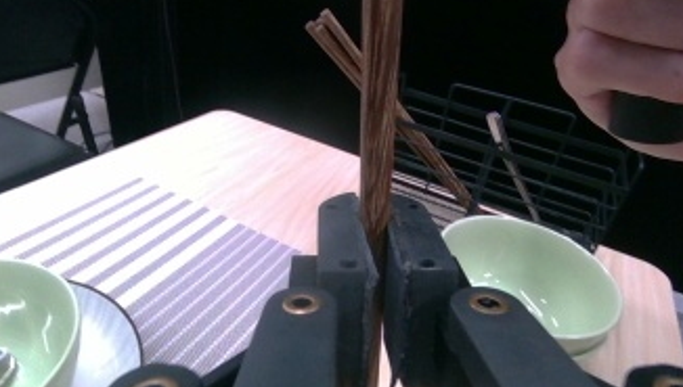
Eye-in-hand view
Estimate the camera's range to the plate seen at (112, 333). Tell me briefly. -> Roughly 28.3 centimeters.
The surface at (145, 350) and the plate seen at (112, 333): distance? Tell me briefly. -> They're about 3.0 centimeters apart.
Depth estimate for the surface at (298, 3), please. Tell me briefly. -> 121.7 centimeters.
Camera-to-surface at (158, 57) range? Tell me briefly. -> Close to 144.4 centimeters.
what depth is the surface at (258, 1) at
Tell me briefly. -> Looks like 126.9 centimeters.
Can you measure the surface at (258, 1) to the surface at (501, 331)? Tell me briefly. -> Just about 135.1 centimeters.
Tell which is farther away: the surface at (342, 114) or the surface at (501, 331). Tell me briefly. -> The farther one is the surface at (342, 114).
